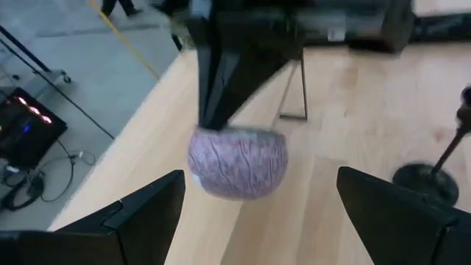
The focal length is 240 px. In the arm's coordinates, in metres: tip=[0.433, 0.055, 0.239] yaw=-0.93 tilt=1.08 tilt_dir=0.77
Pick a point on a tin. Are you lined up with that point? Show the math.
Tin: at (237, 160)
Where the gripper would land if lowered straight down: (264, 192)
Gap right in the image ≈ -0.010 m
Gap up in the image ≈ 0.011 m
Image right, in the arm's axes = (cos(yaw), sin(yaw)) = (cos(-0.93), sin(-0.93)) = (0.598, -0.802)
Image up, in the arm's axes = (-sin(yaw), cos(yaw)) = (0.802, 0.598)
Move = gap right × image right + gap up × image up = -0.010 × (0.598, -0.802) + 0.011 × (0.802, 0.598) = (0.003, 0.015) m
Goal = tip + move = (0.433, 0.055) + (0.003, 0.015) = (0.436, 0.070) m
Length of the move = √(0.003² + 0.015²) = 0.015 m
Lined up (within 0.02 m)? 0.015 < 0.02, so yes
